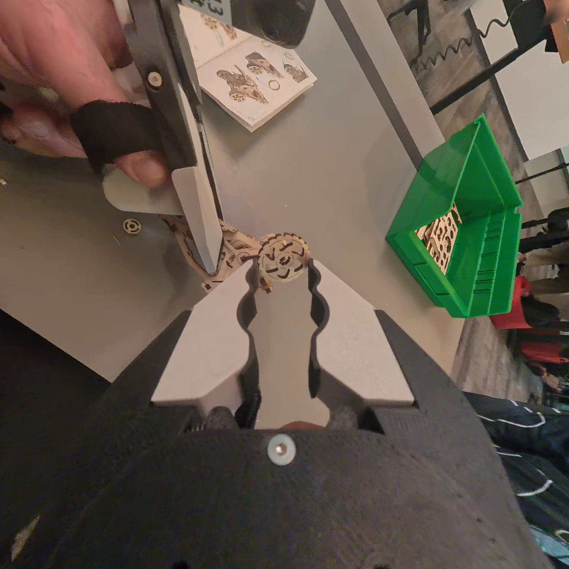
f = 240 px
The spot at pixel <32, 413> sits 16.2 cm from the camera.
The distance from the camera to the spot at pixel <39, 390> comes out to 16.4 cm.
Straight-line distance, the spot at pixel <141, 17> to the spot at pixel <504, 367>: 328.9 cm.
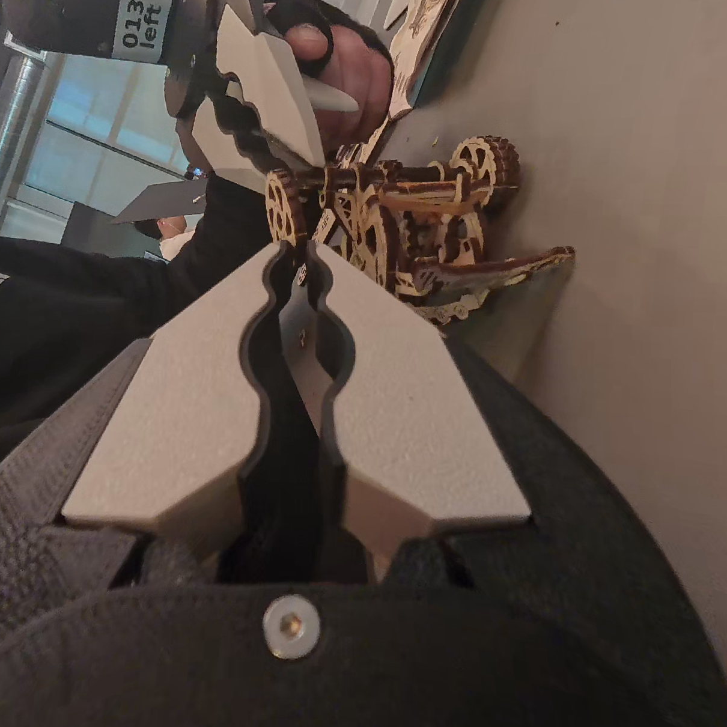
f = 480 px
The spot at pixel <451, 372> sits 9.1 cm from the camera.
The distance from the camera to the spot at pixel <581, 357> comes out to 14.9 cm.
Straight-line distance, the spot at pixel <24, 310> to the spot at pixel <507, 325>: 31.3 cm.
